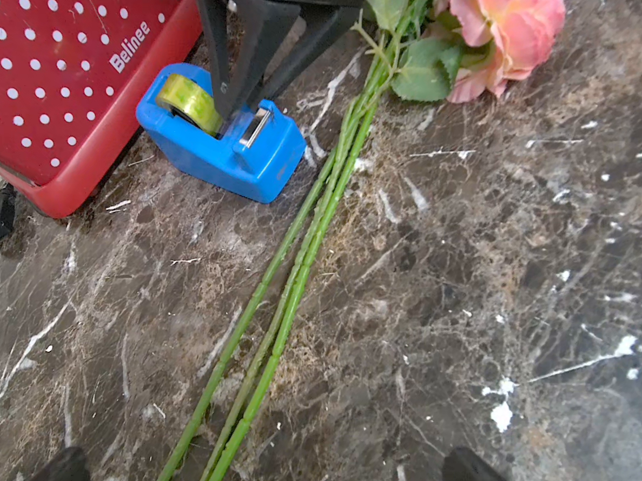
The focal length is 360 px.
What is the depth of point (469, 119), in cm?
21.5
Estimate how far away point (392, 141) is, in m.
0.23
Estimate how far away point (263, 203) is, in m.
0.25
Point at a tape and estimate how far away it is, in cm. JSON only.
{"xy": [183, 99], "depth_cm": 23.1}
